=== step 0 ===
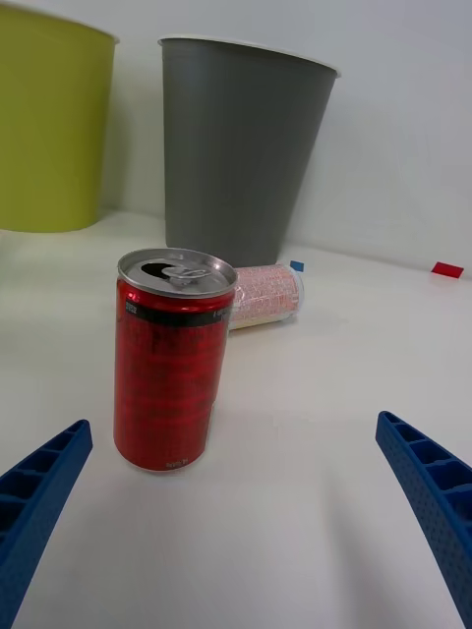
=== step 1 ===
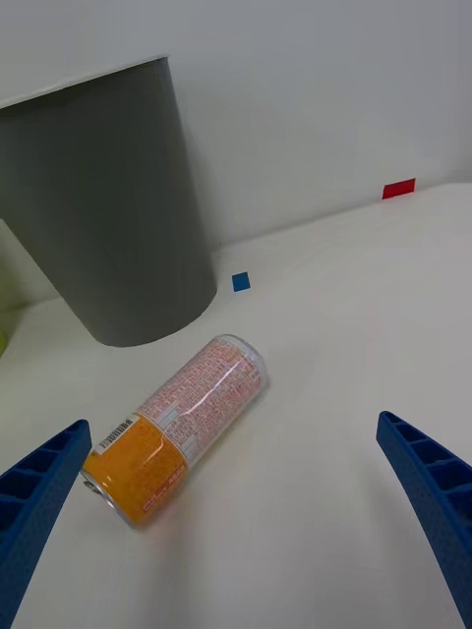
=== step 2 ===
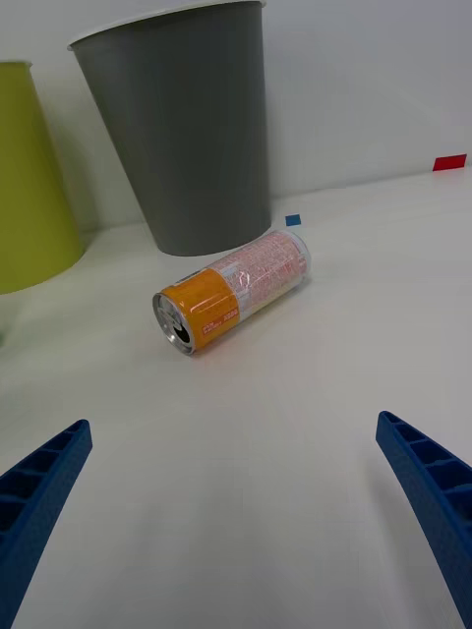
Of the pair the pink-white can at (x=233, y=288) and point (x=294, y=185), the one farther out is point (x=294, y=185).
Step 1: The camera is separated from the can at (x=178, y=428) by 23.6 centimeters.
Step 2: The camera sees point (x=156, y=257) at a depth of 47.8 centimeters.
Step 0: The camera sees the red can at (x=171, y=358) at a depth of 16.0 centimeters.
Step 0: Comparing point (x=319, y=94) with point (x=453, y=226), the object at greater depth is point (x=453, y=226).
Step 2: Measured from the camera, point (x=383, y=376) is 24.4 centimeters away.
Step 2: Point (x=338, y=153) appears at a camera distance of 55.7 centimeters.
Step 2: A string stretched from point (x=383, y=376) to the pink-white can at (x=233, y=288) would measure 12.2 centimeters.
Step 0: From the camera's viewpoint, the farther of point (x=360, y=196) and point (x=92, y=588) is point (x=360, y=196).
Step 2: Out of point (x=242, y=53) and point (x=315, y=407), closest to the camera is point (x=315, y=407).
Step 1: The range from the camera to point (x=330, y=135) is 47.2 centimeters.
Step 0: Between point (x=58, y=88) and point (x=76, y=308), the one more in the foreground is point (x=76, y=308).
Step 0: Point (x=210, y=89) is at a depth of 37.6 centimeters.
